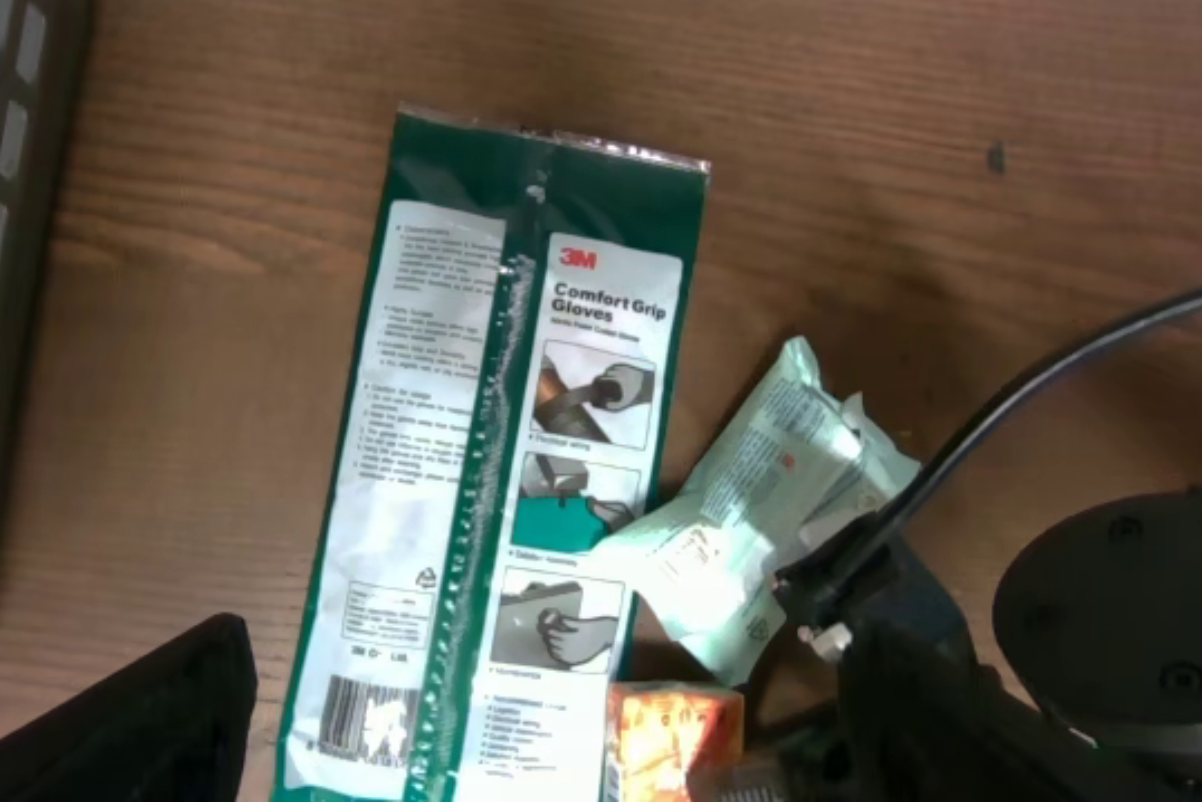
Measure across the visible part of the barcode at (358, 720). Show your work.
Actual size ≈ 3.4 cm
Edges: (321, 715), (410, 729)
Size in pixels = √((410 − 321)² + (729 − 715)²) = 90 px
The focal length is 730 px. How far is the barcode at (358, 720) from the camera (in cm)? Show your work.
Distance from the camera = focal length × actual size / size in pixels = 730 × 3.4 / 90 = 27.6 cm
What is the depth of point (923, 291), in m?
0.33
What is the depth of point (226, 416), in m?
0.30
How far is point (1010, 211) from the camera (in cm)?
34.0
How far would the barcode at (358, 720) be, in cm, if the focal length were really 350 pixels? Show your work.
Distance from the camera = focal length × actual size / size in pixels = 350 × 3.4 / 90 = 13.2 cm
